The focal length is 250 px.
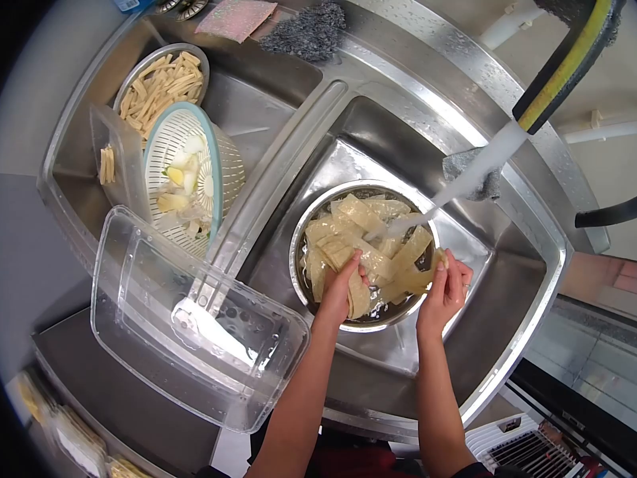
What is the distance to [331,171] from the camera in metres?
0.479

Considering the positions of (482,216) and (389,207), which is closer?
(389,207)

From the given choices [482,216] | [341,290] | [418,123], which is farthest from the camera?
[482,216]

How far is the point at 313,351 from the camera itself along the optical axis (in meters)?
0.320

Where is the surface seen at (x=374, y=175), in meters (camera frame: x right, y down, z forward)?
(0.113, -0.131, 0.480)

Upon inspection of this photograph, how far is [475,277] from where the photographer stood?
559mm

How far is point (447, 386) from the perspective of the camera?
0.278 m

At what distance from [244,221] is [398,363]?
50.5cm

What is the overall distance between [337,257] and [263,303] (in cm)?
17.5

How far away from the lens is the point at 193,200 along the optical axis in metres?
0.458

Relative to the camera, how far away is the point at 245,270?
48.4 centimetres

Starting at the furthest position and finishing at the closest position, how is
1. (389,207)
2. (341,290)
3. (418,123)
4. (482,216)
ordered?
1. (482,216)
2. (389,207)
3. (341,290)
4. (418,123)

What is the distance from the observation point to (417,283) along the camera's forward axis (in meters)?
0.448

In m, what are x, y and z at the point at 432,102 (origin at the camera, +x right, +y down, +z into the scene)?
(0.163, -0.203, 0.291)

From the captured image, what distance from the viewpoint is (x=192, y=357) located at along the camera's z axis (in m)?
0.305

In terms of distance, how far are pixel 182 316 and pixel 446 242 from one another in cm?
55.7

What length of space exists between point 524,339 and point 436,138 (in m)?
0.445

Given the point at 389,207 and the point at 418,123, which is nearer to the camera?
the point at 418,123

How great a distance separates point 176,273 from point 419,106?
41.4 centimetres

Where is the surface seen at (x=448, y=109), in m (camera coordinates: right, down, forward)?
(0.191, -0.196, 0.291)

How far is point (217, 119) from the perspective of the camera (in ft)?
1.581

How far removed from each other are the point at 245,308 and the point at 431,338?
262 millimetres
